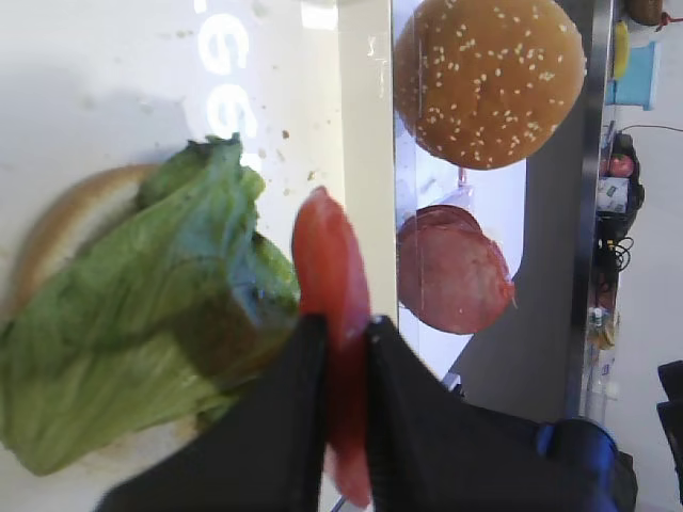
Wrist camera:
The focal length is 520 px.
What's the camera depth reading for the green lettuce leaf at (128,321) (inches)? Return JSON.
Answer: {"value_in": 5}
Tell me the distance from the viewpoint to the bright-red tomato slice at (328,268). In inches, please. Return JSON.
Answer: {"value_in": 4}
What's the depth of the point at (25,397) in this frame (inches)? Return JSON.
Answer: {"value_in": 5}
Work out how far the point at (660,113) is from the camera's viewpoint. In inches, please. Return JSON.
Answer: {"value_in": 54}
Which one is less deep in the scene, the point at (588,225) or the point at (172,20)? Return JSON.
Answer: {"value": "point at (172,20)"}
How far apart, point to point, are the point at (660,113) and the bright-red tomato slice at (328,268) (inches)? Return JSON.
Answer: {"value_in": 61}
Checking: how far is the green lettuce leaf at (128,321) from the point at (588,225) (inches)? Return JSON.
Answer: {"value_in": 53}
